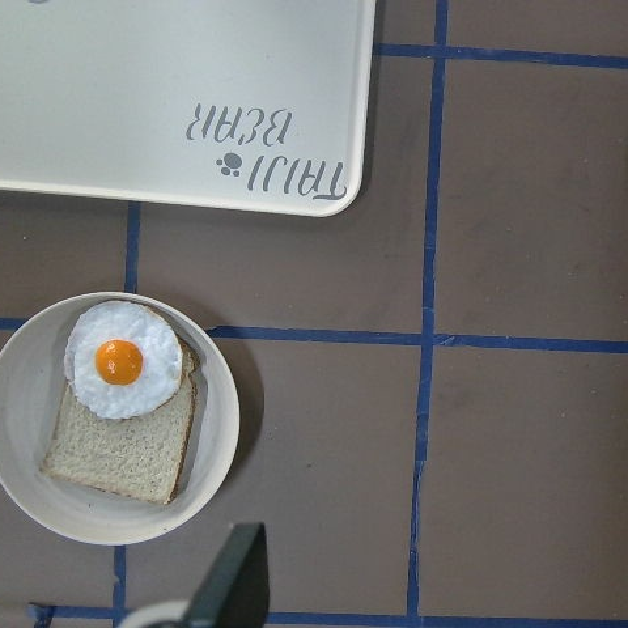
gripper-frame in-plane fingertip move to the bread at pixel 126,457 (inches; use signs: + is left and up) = (9.2, -3.6)
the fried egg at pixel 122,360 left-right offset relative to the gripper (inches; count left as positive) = 9.0
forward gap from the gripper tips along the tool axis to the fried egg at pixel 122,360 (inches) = 12.1
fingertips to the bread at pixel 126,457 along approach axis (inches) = 12.4
